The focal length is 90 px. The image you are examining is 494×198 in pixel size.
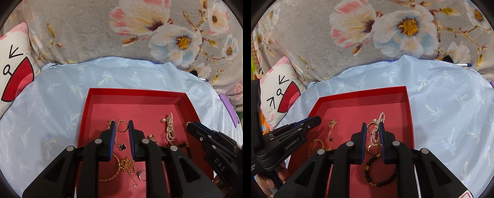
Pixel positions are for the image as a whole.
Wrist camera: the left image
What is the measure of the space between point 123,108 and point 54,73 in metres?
0.271

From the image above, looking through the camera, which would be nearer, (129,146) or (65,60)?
(129,146)

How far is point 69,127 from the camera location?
0.167 meters

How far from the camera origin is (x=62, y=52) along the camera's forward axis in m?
0.280

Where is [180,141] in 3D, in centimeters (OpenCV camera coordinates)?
(13.6, 9.8, 16.7)

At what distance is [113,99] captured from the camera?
210 millimetres

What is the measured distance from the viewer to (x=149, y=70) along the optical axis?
29.7cm

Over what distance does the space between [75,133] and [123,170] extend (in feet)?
0.380

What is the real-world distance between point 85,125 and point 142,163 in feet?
0.407

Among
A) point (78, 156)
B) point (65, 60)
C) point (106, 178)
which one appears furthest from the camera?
point (65, 60)

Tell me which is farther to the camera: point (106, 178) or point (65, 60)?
point (65, 60)

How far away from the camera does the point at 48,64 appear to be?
297 millimetres

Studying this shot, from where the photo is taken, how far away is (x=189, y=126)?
122 mm

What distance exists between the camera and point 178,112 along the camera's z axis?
0.221 metres

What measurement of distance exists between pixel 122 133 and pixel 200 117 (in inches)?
9.69

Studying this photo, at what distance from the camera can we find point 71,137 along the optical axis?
15.5 cm

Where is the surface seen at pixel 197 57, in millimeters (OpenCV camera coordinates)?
(328, -178, 277)
